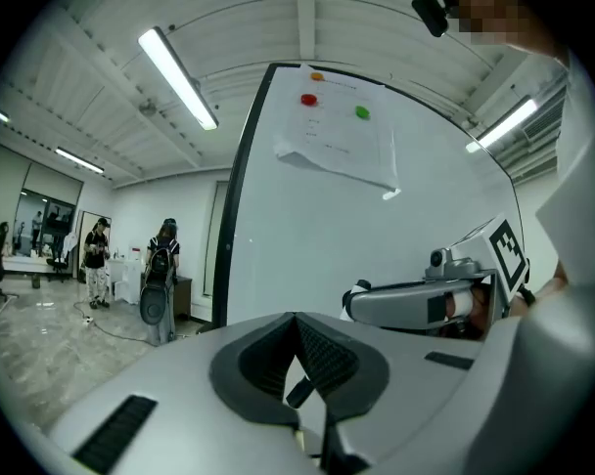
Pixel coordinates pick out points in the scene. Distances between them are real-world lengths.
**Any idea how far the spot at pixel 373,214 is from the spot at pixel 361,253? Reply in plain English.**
The distance of the spot at pixel 373,214 from the spot at pixel 361,253 is about 0.060 m.

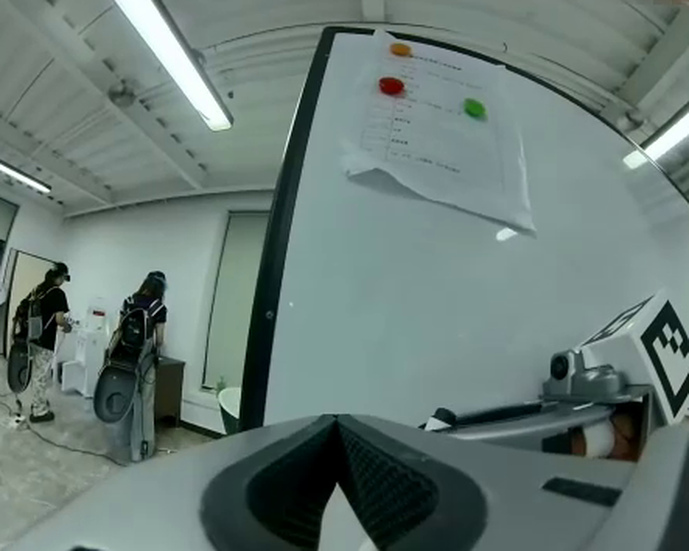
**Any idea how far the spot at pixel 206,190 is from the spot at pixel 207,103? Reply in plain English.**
The distance of the spot at pixel 206,190 from the spot at pixel 207,103 is about 1.580 m.

